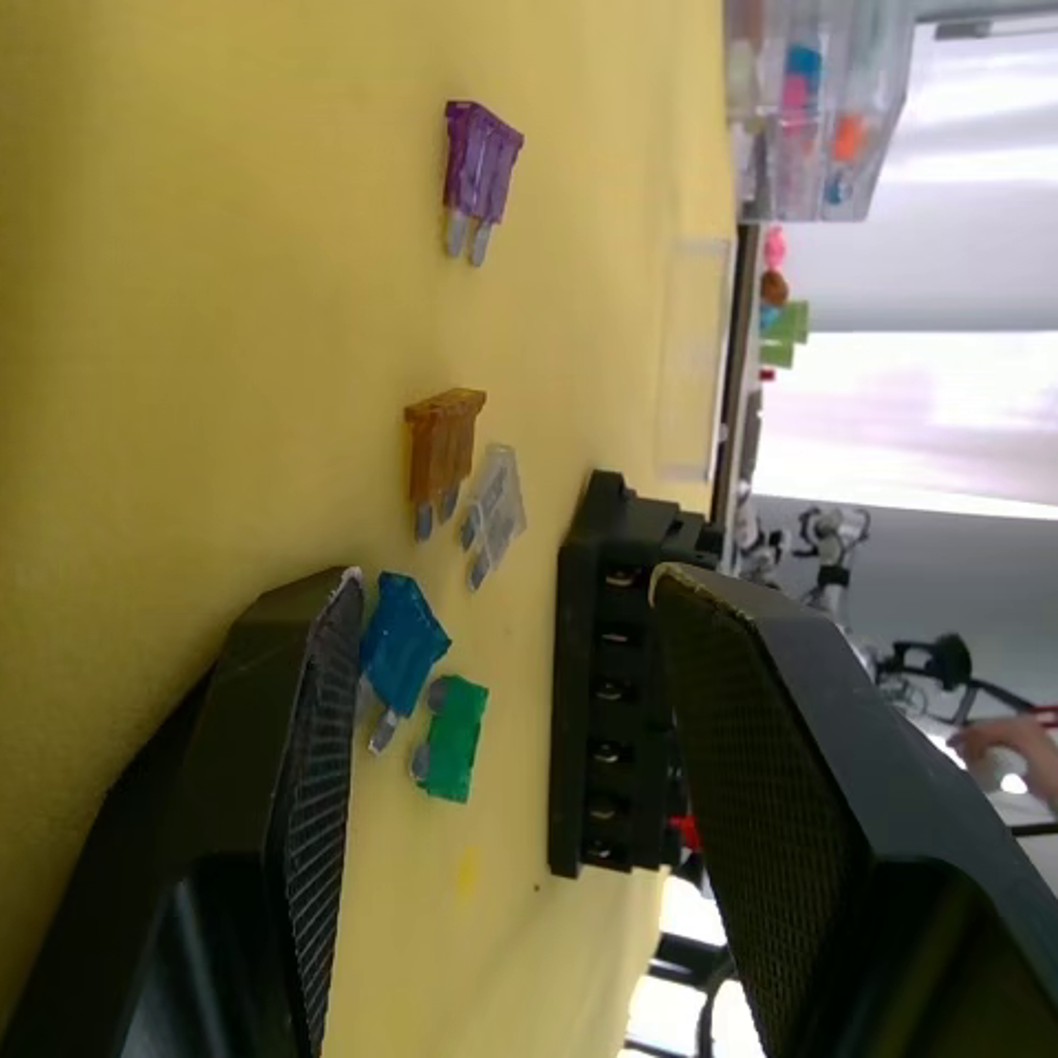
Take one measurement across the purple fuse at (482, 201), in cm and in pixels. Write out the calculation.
Physical size ~ 2.2 cm
Endpoints: (481, 263), (485, 109)
Size in pixels = sqrt((485 - 481)**2 + (263 - 109)**2) = 154 px
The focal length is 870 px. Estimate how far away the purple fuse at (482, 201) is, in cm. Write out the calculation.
Distance = focal length * physical size / size in pixels = 870 * 2.2 / 154 = 12.4 cm
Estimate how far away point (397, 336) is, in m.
0.114
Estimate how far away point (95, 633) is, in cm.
6.9
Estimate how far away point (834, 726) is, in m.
0.062
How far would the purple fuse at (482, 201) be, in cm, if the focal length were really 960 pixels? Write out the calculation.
Distance = focal length * physical size / size in pixels = 960 * 2.2 / 154 = 13.7 cm
